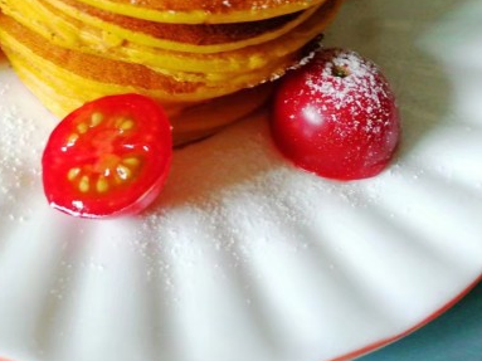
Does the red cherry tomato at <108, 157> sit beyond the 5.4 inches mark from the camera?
yes
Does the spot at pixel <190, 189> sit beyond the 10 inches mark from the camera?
yes
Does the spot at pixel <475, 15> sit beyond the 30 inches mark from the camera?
no
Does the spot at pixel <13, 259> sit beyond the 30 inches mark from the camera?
no
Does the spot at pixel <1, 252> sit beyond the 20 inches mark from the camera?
no
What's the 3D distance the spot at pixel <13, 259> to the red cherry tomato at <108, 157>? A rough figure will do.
0.03 meters
